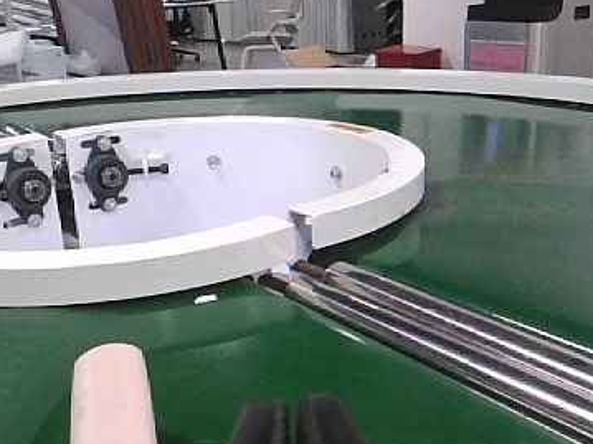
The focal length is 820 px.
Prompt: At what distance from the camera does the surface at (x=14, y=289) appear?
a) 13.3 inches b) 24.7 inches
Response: b)

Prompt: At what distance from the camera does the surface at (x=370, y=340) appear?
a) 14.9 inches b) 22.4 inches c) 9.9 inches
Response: b)

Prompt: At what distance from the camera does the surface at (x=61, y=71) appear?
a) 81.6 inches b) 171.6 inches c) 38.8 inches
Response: a)

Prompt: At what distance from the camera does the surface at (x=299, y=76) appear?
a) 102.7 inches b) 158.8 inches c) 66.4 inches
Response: c)

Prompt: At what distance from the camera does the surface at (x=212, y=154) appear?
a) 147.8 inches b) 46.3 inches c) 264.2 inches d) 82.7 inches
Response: b)

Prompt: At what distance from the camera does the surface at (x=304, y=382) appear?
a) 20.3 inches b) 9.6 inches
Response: a)

